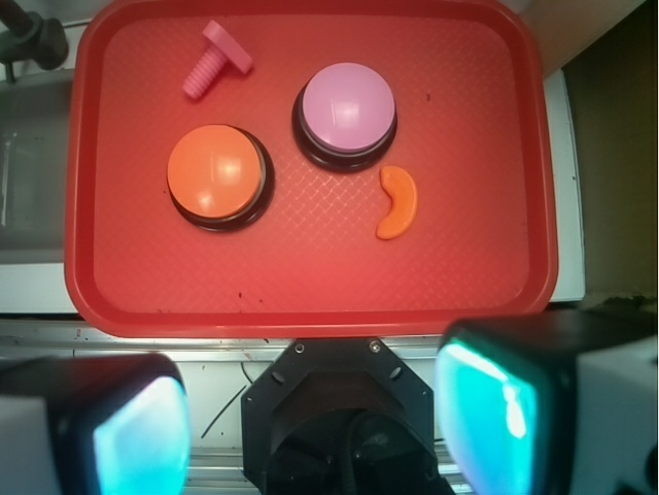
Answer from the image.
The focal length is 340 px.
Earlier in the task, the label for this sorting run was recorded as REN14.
Distance between the orange-topped button at column 217, row 175 and the orange crescent slice at column 396, row 202 please
5.7 inches
Report the depth value at the orange crescent slice at column 396, row 202.
11.0 inches
nearer the camera? the orange-topped button at column 217, row 175 or pixel column 459, row 91
the orange-topped button at column 217, row 175
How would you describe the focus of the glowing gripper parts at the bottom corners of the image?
Blurred and out of focus
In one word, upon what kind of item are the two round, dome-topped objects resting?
Tray
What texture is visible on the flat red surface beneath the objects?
The surface has a fine, crosshatched diamond texture.
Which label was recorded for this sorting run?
The label recorded for this sorting run was REN14.
